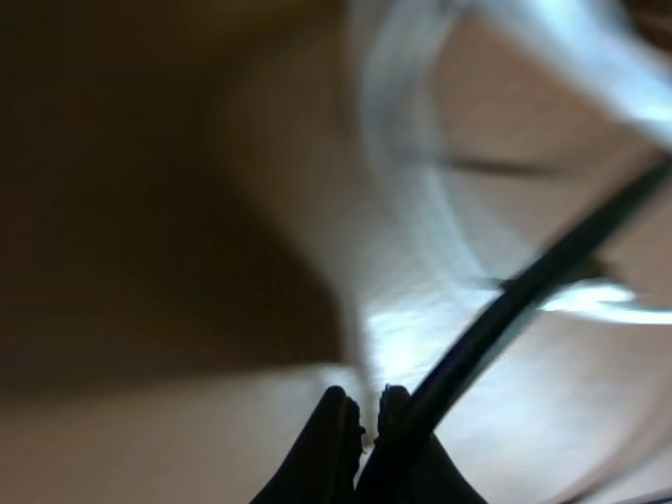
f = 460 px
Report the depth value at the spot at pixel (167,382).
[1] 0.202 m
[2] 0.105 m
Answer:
[2] 0.105 m
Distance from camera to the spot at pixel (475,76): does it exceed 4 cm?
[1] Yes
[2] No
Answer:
[1] Yes
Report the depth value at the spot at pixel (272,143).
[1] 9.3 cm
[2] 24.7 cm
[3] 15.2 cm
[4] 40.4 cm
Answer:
[1] 9.3 cm
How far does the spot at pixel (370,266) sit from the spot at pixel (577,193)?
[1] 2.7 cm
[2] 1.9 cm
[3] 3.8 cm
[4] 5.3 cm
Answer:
[4] 5.3 cm
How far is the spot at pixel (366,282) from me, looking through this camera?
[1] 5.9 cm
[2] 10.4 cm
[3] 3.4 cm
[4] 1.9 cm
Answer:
[2] 10.4 cm
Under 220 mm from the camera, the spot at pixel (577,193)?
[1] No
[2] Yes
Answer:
[2] Yes
